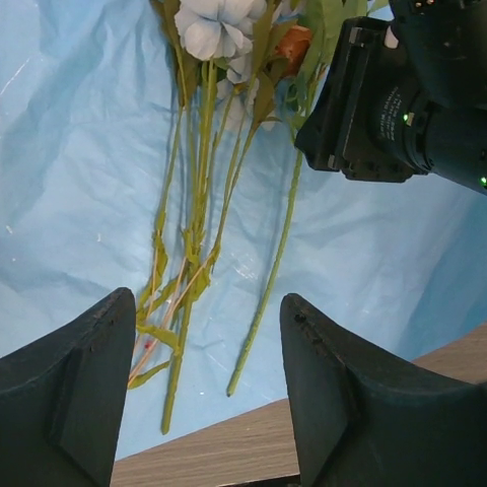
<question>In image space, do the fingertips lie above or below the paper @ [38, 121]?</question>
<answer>Below</answer>
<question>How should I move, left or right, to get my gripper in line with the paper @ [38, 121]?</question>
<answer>Left</answer>
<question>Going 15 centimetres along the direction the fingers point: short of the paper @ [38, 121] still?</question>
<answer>Yes</answer>
